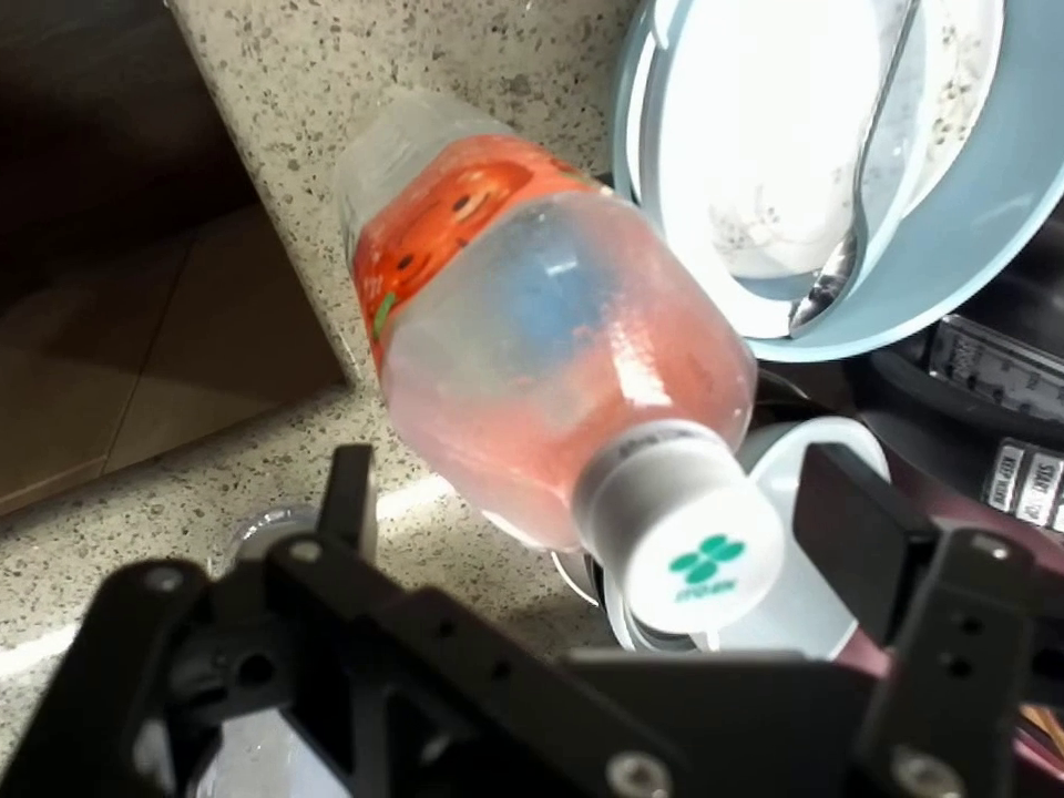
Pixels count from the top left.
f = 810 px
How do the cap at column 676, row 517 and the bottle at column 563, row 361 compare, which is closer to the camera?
The cap
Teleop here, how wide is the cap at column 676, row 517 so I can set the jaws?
2.9 centimetres
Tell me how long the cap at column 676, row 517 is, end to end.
4.1 centimetres
